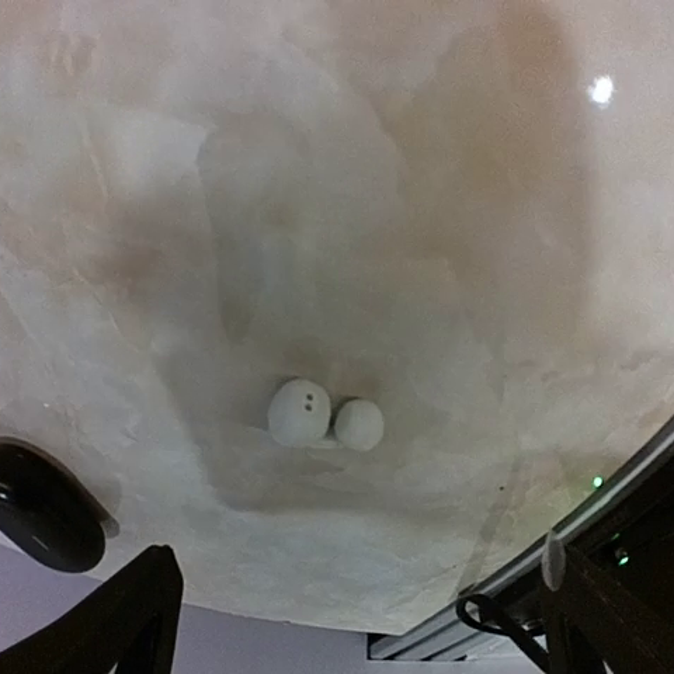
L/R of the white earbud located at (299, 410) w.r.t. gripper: left
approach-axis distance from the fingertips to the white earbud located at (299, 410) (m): 0.029
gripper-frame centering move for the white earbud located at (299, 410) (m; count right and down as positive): [-0.014, -0.024]
